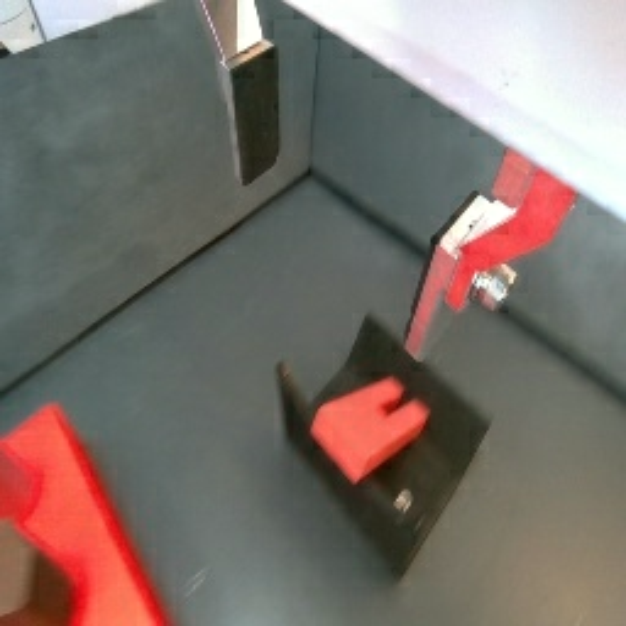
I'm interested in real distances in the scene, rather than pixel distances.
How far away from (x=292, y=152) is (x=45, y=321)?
32.1cm

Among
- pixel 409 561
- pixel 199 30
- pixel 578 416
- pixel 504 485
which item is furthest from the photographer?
pixel 199 30

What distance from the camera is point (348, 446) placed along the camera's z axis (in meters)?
0.236

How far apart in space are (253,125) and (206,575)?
0.237 metres

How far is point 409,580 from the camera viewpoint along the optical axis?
10.39 inches

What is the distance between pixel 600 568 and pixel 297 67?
50.7 centimetres

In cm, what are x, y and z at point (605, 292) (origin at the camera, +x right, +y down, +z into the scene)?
(26.6, -1.5, 33.7)

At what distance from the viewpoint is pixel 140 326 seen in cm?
39.9

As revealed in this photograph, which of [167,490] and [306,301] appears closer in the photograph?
[167,490]

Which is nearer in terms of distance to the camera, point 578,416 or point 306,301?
point 578,416

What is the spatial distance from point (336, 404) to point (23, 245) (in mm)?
327

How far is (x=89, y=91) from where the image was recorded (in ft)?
1.301

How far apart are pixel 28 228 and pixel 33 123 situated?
0.078 metres

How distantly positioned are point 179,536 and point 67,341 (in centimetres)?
20.3

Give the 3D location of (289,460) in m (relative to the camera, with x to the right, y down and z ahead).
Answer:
(-0.013, 0.090, 0.315)

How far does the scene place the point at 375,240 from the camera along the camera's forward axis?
0.453 m

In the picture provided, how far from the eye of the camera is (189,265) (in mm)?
445

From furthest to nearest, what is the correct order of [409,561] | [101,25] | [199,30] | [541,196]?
1. [199,30]
2. [101,25]
3. [409,561]
4. [541,196]

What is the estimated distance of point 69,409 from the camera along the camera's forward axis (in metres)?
0.350

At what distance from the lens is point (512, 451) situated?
0.309 m

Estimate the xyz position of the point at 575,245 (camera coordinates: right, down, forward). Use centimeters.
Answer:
(25.0, -4.8, 35.0)

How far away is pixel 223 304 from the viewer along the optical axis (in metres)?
0.410

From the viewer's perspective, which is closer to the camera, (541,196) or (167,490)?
(541,196)
